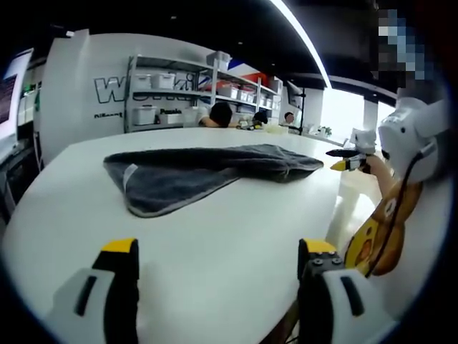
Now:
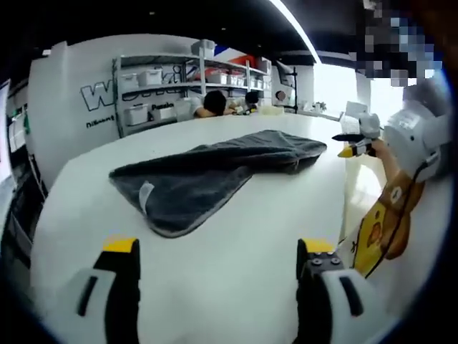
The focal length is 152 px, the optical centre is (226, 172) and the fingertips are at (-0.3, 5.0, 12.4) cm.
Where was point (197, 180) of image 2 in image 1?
[184, 174]
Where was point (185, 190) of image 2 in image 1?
[169, 180]
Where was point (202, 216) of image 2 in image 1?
[178, 203]
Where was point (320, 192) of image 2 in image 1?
[307, 202]
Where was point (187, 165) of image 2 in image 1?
[177, 161]
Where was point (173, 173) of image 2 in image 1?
[164, 166]
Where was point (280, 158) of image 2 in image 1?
[270, 164]
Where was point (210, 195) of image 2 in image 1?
[191, 187]
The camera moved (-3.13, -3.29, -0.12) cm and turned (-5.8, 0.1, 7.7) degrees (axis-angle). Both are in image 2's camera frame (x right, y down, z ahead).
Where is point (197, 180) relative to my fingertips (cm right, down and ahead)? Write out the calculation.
Match in image 1: (184, 174)
Lens distortion: small
With the camera's turn undone = (184, 174) rotated by (5.8, -0.1, -7.7) degrees = (183, 164)
Shift in y = 164 − 180 = -16 px
Pixels from centre = 164 − 172 = -8 px
Depth = (focal length × move down − pixels from centre × move ahead) / shift = (152 × (-3.29) − (-8) × (-0.12)) / (-16) = (-500.08 − 0.96) / (-16) = -501.04 / (-16) = 31.3 cm
Right of the camera = (x − centre x) × depth / focal length = (197 − 226) × 31.3 / 152 = -6.0 cm
Down from the camera = (y − centre y) × depth / focal length = (180 − 172) × 31.3 / 152 = 1.6 cm
Offset = (right, down, depth) − fingertips = (-6.0, 1.6, 31.3) − (-0.3, 5.0, 12.4) = (-5.7, -3.4, 18.9) cm
Between the fingers? no
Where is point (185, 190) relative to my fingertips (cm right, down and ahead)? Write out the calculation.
Match in image 1: (169, 180)
Lens distortion: small
With the camera's turn undone = (169, 180) rotated by (5.8, -0.1, -7.7) degrees = (169, 172)
Shift in y = 172 − 190 = -18 px
Pixels from centre = 172 − 172 = 0 px
Depth = (focal length × move down − pixels from centre × move ahead) / shift = (152 × (-3.29) − 0 × (-0.12)) / (-18) = (-500.08 − 0) / (-18) = -500.08 / (-18) = 27.8 cm
Right of the camera ≈ -7.6 cm
Down from the camera ≈ 3.6 cm
Offset = (right, down, depth) − fingertips = (-7.6, 3.6, 27.8) − (-0.3, 5.0, 12.4) = (-7.3, -1.4, 15.4) cm
Between the fingers? no
